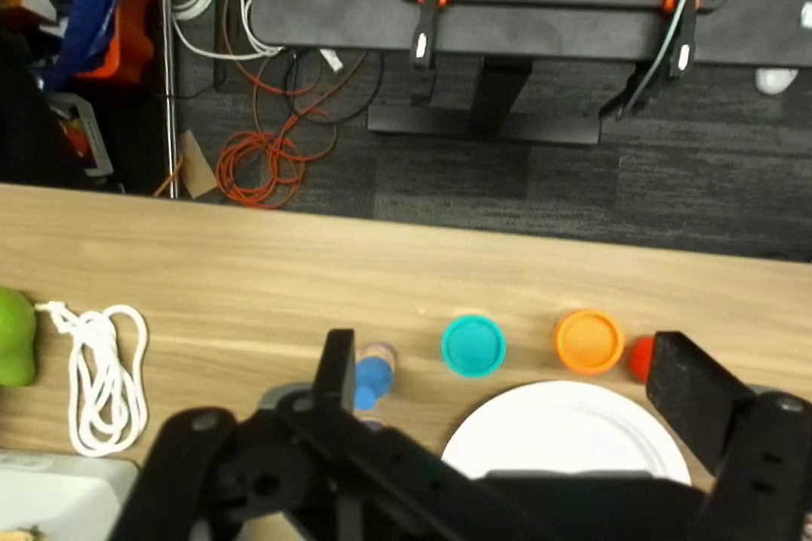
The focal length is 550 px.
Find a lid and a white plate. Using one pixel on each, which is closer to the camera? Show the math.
Lid: pixel (473, 340), depth ≈ 43.7 cm
White plate: pixel (563, 427), depth ≈ 48.9 cm
Comparison: 43.7 < 48.9
Answer: lid
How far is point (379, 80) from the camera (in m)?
1.538
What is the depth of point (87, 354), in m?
0.518
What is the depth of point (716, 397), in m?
0.127
